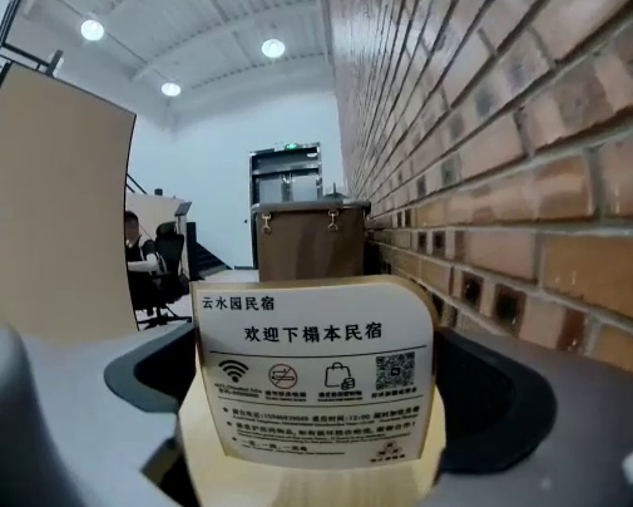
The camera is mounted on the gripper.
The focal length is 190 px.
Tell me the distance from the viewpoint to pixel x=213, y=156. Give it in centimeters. 430.2
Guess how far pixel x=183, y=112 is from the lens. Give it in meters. 4.140
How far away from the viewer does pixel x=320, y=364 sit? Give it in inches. 2.9
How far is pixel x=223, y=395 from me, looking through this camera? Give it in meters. 0.078
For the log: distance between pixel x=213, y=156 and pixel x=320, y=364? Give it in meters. 5.698
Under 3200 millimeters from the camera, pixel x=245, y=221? No
